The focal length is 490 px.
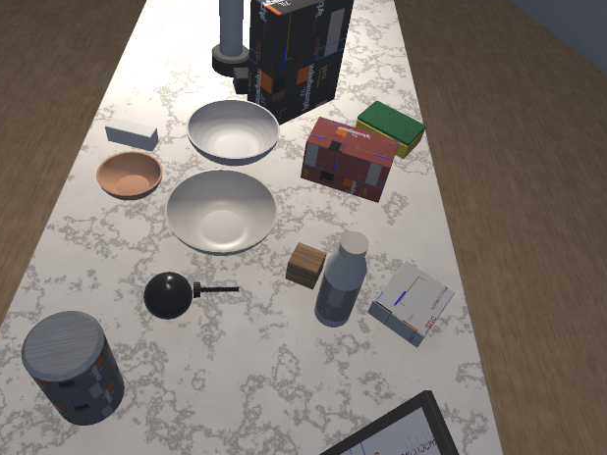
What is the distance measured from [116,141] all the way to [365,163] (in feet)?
1.264

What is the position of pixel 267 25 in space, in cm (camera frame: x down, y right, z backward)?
(-28.9, -5.1, -69.3)

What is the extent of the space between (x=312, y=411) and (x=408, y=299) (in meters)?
0.177

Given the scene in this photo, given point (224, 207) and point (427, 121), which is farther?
point (427, 121)

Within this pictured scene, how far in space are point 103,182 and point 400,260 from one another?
16.76 inches

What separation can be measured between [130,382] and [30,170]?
145.6 cm

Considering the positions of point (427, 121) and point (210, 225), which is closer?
point (210, 225)

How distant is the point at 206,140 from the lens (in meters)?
0.774

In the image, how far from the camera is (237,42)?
865mm

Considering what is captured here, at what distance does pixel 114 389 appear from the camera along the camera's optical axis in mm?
478

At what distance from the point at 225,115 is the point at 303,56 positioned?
0.516 feet

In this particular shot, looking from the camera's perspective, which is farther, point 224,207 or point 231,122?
point 231,122

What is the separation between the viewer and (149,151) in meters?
0.753

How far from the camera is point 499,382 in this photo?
1.404m

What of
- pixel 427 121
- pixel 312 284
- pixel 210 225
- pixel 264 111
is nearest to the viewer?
pixel 312 284

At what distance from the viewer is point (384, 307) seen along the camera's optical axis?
588 millimetres

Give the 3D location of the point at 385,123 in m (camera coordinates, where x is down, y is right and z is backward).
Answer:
(-0.175, 0.137, -0.812)

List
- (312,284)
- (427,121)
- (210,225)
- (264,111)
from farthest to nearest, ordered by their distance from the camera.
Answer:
(427,121) > (264,111) > (210,225) > (312,284)

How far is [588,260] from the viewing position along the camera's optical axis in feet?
5.743

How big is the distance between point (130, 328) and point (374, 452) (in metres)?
0.323

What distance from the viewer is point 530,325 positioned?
1.544m

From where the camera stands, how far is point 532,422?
1.341 metres

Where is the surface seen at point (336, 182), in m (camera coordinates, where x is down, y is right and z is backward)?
(-0.068, 0.050, -0.738)
